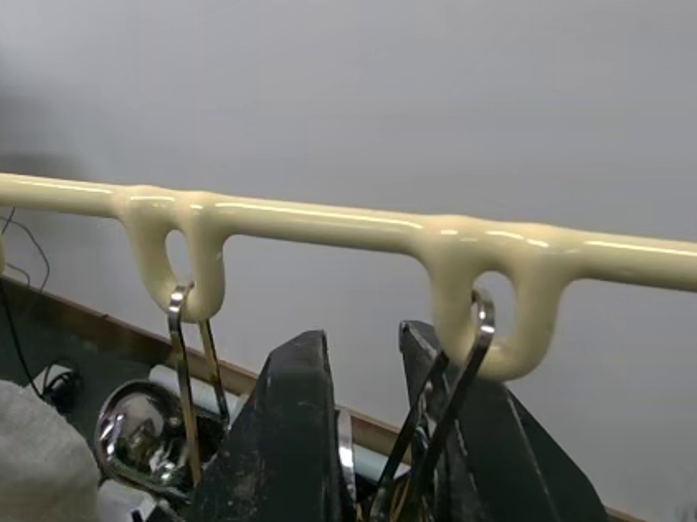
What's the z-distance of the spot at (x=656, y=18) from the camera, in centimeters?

Roughly 65.0 centimeters from the viewpoint.

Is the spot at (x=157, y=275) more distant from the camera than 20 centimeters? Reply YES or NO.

NO

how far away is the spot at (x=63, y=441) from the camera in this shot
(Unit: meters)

Roughly 0.196 meters.

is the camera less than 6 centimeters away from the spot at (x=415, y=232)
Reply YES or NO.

NO

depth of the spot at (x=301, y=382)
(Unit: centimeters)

Somewhere near 7.8 centimeters.

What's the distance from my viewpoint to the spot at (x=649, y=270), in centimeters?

It's 7.1 centimeters away.

